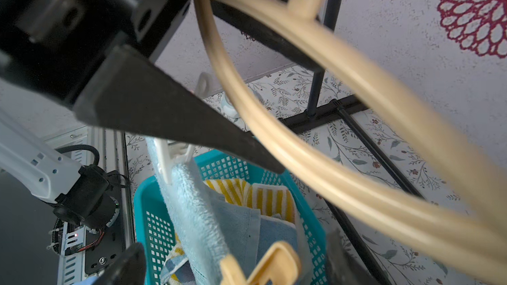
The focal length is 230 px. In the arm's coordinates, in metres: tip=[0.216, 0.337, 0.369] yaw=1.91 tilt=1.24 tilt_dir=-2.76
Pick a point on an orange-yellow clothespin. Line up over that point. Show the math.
Orange-yellow clothespin: pixel (260, 284)
Spot straight below the gripper: (237, 257)
Error right in the image: about 0.008 m
Error up in the image: about -0.009 m
Image right, in the arm's axes = (cos(yaw), sin(yaw)) = (cos(1.91), sin(1.91)) = (-0.333, 0.943)
Image up, in the arm's axes = (-sin(yaw), cos(yaw)) = (-0.943, -0.333)
Move = error right * image right + error up * image up = 0.008 * (-0.333, 0.943) + (-0.009) * (-0.943, -0.333) = (0.006, 0.011) m
Target = tip + move = (0.216, 0.337) + (0.006, 0.011) = (0.222, 0.348) m
Length of the move = sqrt(0.006^2 + 0.011^2) = 0.013 m
Lined up before the move (within 0.02 m)? 0.013 < 0.02, so yes
